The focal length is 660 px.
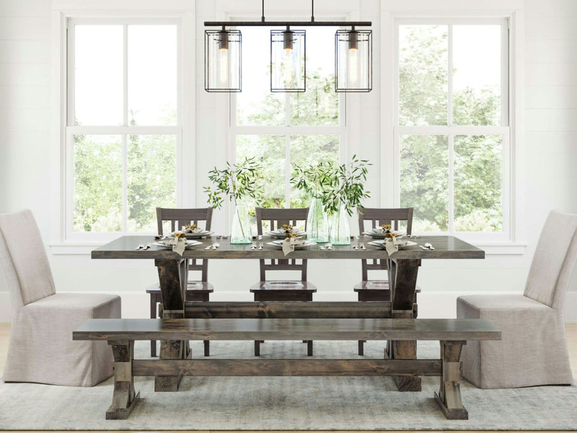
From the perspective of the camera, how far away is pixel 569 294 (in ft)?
18.3

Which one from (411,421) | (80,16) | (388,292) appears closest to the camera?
(411,421)

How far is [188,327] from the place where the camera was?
326 cm

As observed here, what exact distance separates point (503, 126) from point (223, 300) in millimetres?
2739

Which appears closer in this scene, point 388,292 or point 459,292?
point 388,292

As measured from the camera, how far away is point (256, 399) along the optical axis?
352 cm

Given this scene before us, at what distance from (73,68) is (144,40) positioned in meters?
0.65

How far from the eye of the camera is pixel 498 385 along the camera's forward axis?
3.68 metres

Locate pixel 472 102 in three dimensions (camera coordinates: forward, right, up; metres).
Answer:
(5.54, 1.53, 0.96)

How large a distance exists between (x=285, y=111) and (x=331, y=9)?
2.94ft

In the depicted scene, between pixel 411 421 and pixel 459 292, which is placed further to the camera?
pixel 459 292

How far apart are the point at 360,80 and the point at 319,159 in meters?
2.10

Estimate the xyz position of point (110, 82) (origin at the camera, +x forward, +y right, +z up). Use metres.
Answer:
(5.52, -1.48, 1.12)

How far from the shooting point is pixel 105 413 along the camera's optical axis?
329cm

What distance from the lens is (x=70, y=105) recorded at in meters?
5.52

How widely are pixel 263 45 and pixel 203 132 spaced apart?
34.8 inches

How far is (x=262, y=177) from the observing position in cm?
550

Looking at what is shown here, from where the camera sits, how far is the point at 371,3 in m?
5.41

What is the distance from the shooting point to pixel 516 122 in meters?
5.44

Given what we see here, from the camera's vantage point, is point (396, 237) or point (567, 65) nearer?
point (396, 237)

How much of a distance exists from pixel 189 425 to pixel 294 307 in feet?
3.34

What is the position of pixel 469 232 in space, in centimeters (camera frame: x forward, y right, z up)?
(557, 152, -14)

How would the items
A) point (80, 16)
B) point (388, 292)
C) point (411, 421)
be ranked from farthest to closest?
1. point (80, 16)
2. point (388, 292)
3. point (411, 421)
